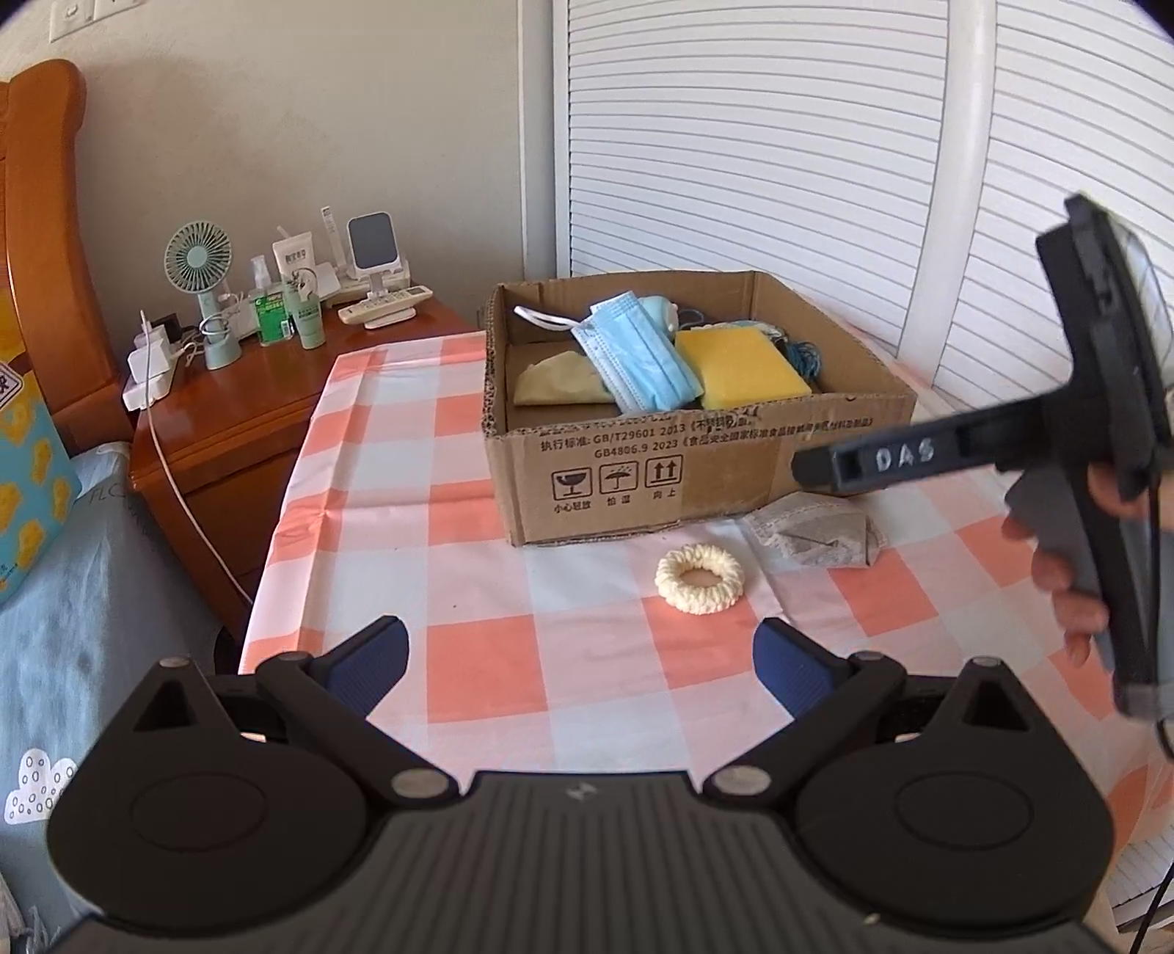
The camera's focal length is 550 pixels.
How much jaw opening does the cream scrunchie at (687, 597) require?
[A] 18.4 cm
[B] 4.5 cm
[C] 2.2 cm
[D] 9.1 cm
[B] 4.5 cm
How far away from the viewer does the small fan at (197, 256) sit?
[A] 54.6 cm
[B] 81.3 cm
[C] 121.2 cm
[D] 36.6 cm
[A] 54.6 cm
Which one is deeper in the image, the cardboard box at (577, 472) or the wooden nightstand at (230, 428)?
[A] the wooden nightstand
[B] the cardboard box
[A] the wooden nightstand
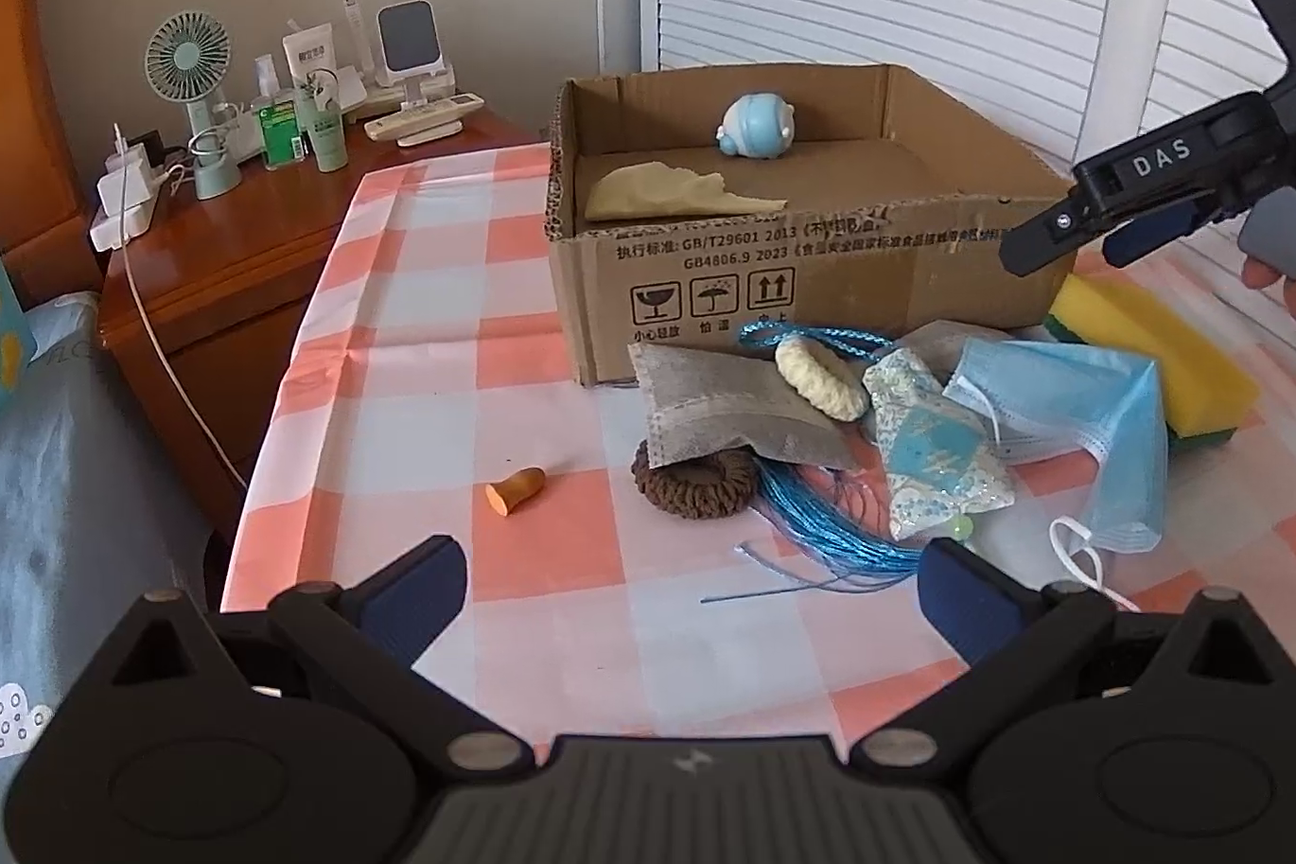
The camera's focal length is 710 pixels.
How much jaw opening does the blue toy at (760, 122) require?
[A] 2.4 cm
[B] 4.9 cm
[B] 4.9 cm
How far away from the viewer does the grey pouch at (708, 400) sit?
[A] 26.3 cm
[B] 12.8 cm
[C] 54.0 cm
[A] 26.3 cm
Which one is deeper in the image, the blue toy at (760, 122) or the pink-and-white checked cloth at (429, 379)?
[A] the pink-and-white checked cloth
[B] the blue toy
[B] the blue toy
